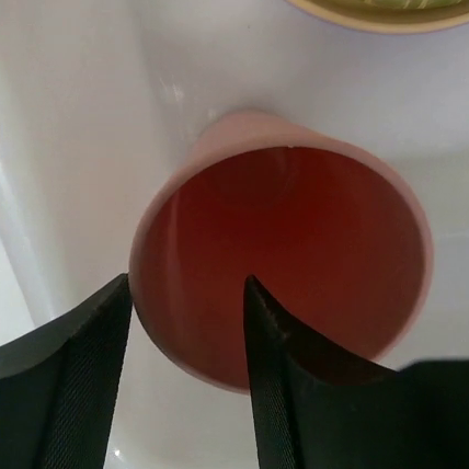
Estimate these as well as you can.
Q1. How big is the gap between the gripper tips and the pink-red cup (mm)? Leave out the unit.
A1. 101

